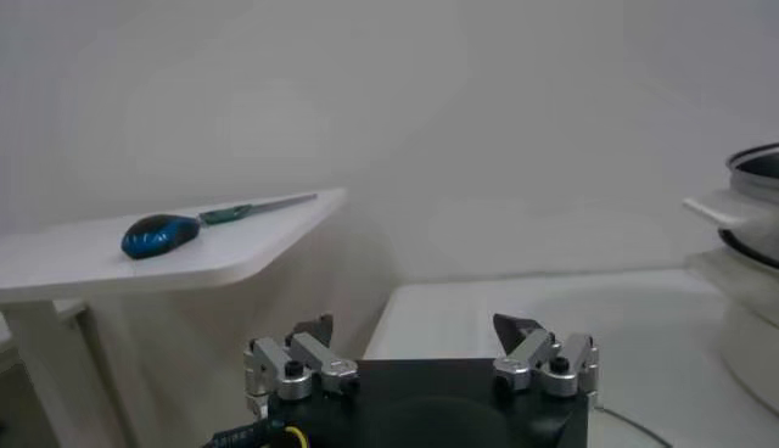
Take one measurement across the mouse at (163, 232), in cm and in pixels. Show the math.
Physical size ≈ 8.4 cm
Opposite edges: (121, 246), (197, 221)
Size in pixels = √((197 - 121)² + (246 - 221)²) = 80 px
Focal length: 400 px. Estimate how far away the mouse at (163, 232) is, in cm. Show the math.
Depth = focal length × physical size / size in pixels = 400 × 8.4 / 80 = 42.0 cm
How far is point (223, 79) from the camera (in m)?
0.70
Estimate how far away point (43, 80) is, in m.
0.75
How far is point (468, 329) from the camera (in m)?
0.58
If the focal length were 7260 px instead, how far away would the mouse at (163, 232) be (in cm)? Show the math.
Depth = focal length × physical size / size in pixels = 7260 × 8.4 / 80 = 762.3 cm
